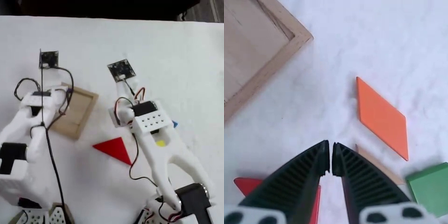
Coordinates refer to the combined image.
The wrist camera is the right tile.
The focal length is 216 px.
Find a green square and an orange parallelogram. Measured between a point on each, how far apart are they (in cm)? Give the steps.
Green square: pixel (436, 188), depth ≈ 16.5 cm
Orange parallelogram: pixel (383, 117), depth ≈ 16.6 cm
Offset across the image ≈ 6.7 cm
Depth offset = 16.6 - 16.5 = 0.1 cm
Distance = √(offset across the image² + depth offset²) = √(6.7² + 0.1²) = 6.7 cm
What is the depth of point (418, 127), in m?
0.174
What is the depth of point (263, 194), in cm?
8.5
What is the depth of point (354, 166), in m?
0.106
